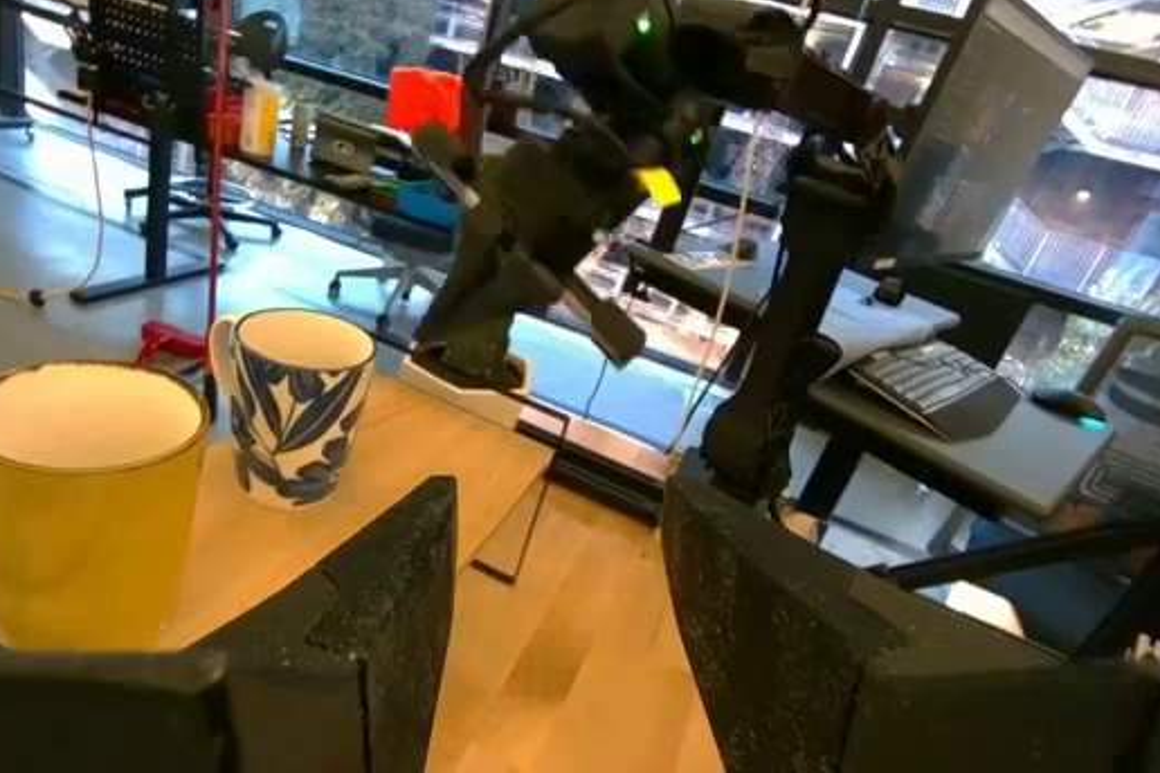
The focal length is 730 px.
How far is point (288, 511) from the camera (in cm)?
46.8
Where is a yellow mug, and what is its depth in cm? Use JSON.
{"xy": [75, 459], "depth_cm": 29.9}
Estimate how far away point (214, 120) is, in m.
2.270
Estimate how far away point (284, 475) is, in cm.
45.7
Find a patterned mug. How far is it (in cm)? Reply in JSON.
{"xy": [291, 356], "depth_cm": 45.4}
